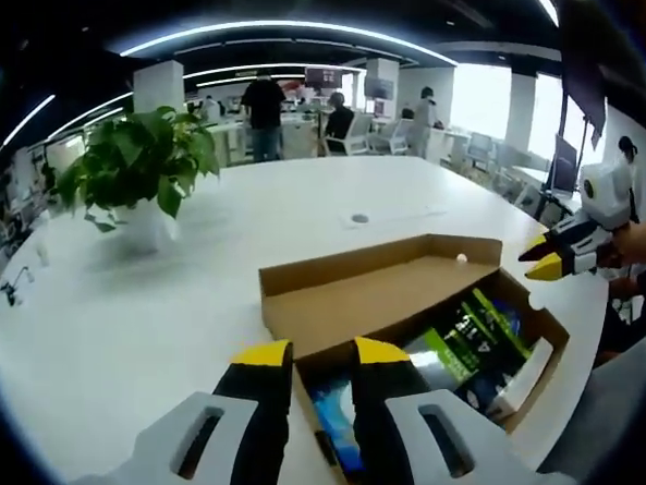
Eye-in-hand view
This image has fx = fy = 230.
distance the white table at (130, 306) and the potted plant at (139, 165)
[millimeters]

240 mm.

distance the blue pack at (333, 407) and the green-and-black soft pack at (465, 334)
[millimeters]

157 mm.

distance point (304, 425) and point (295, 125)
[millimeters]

3120 mm.

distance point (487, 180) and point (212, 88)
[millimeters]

7097 mm.

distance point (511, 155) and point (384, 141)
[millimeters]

2738 mm.

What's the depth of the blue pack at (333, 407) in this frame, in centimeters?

17.0 cm.

